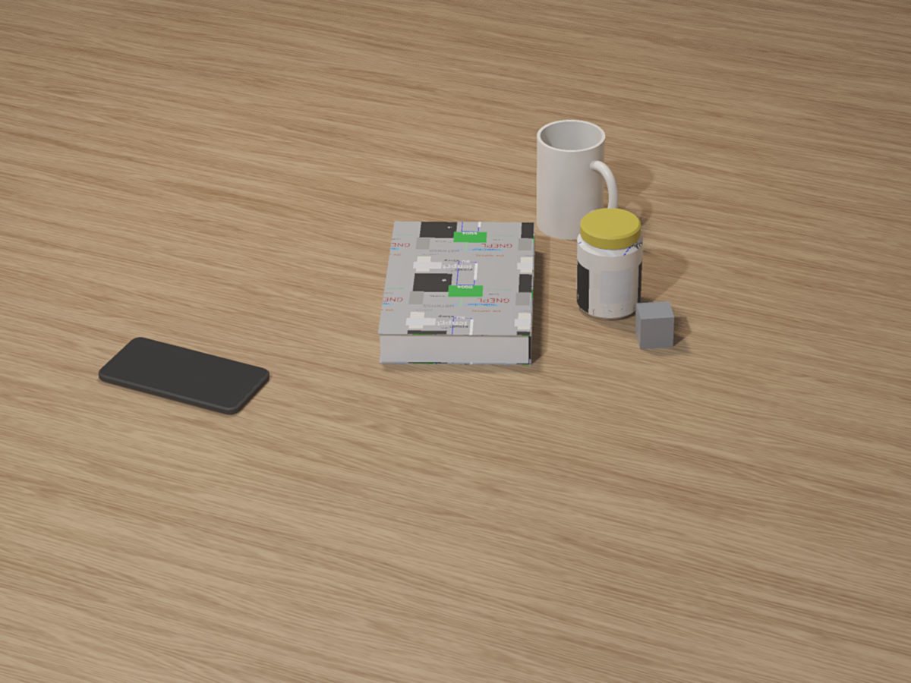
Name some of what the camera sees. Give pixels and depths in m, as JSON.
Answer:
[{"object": "phone", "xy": [184, 375], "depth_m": 1.958}, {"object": "jar", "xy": [609, 263], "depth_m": 1.997}]

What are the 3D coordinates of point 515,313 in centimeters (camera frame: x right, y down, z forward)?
(5.8, -2.7, 198.9)

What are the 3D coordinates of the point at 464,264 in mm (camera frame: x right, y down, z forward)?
(9, -77, 2066)

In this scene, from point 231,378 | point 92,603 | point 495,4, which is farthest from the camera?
point 495,4

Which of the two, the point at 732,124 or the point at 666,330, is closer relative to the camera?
the point at 666,330

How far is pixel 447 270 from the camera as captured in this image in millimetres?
2057

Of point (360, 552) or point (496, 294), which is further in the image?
point (496, 294)

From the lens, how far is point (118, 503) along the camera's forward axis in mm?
1807

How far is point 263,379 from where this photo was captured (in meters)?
1.950

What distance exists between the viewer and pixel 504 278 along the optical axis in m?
2.042

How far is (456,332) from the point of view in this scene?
6.438 feet

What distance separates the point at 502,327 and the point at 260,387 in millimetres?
237

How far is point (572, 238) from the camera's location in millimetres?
2169

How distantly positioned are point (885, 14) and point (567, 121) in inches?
25.57

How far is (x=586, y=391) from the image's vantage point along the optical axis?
1.937 m

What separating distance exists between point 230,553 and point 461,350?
0.344 meters

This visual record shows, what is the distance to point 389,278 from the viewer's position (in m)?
2.046

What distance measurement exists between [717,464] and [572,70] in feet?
2.637
